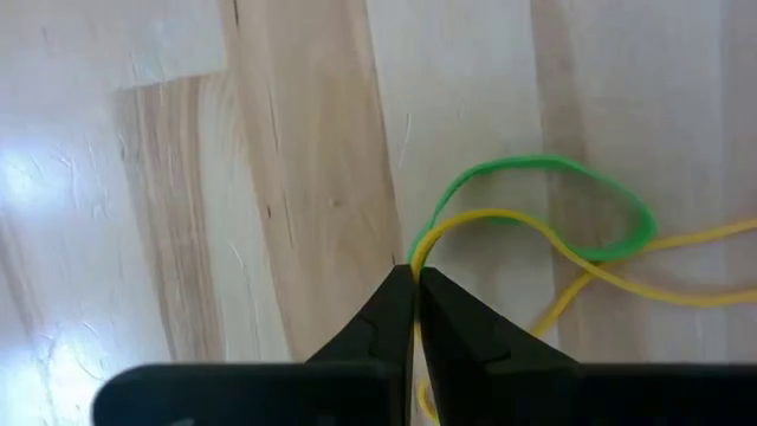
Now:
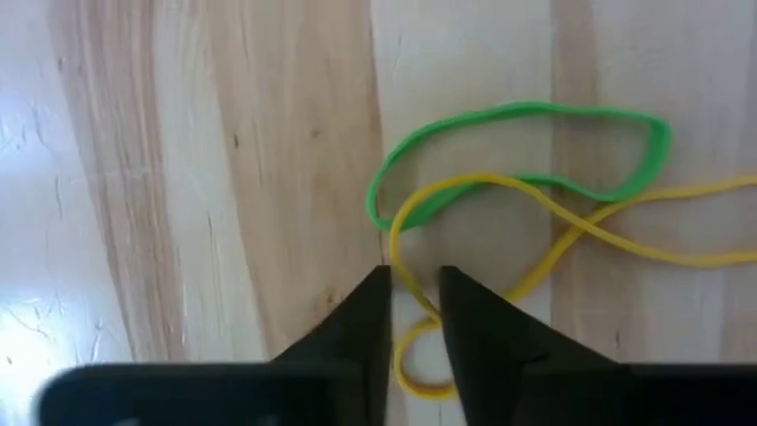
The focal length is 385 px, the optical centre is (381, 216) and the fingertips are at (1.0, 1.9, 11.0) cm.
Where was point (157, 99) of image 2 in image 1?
[202, 179]
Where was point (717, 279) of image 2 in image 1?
[716, 317]
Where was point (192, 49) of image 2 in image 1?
[230, 134]
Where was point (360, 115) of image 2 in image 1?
[376, 186]
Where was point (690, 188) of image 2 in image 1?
[686, 237]
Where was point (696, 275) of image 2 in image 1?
[696, 314]
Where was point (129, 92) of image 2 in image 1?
[178, 173]
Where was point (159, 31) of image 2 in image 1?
[202, 121]
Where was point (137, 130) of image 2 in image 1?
[185, 205]
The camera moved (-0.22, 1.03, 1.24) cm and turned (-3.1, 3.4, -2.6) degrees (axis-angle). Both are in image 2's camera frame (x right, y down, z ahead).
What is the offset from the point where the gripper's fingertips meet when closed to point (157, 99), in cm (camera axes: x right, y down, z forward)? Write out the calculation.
Match in image 1: (202, 179)
Lens distortion: small
Corrected for the turn = (202, 179) rotated by (3.1, -3.4, 2.6) degrees = (174, 147)
Parallax in y = 147 - 99 = 48 px
Pixels from centre = 147 - 216 = -69 px
Depth = (focal length * move down - pixels from centre * move ahead) / parallax = (385 * 1.03 - (-69) * 1.24) / 48 = (396.55 - (-85.56)) / 48 = 482.11 / 48 = 10.0 cm
Right of the camera = (x - centre x) * depth / focal length = (157 - 381) * 10.0 / 385 = -5.8 cm
Down from the camera = (y - centre y) * depth / focal length = (99 - 216) * 10.0 / 385 = -3.0 cm
Offset = (right, down, depth) - fingertips = (-5.8, -3.0, 10.0) - (1.0, 1.9, 11.0) = (-6.8, -4.9, -1.0) cm
Between the fingers? no
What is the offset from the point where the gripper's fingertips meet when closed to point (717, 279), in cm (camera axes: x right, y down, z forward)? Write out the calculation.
Match in image 1: (716, 317)
Lens distortion: small
Corrected for the turn = (716, 317) rotated by (3.1, -3.4, 2.6) degrees = (670, 304)
Parallax in x = 670 - 717 = -47 px
Pixels from centre = 670 - 381 = 289 px
Depth = (focal length * move right - pixels from centre * move ahead) / parallax = (385 * (-0.22) - 289 * 1.24) / (-47) = (-84.7 - 358.36) / (-47) = -443.06 / (-47) = 9.4 cm
Right of the camera ≈ 8.4 cm
Down from the camera ≈ 1.6 cm
Offset = (right, down, depth) - fingertips = (8.4, 1.6, 9.4) - (1.0, 1.9, 11.0) = (7.4, -0.3, -1.6) cm
Between the fingers? no
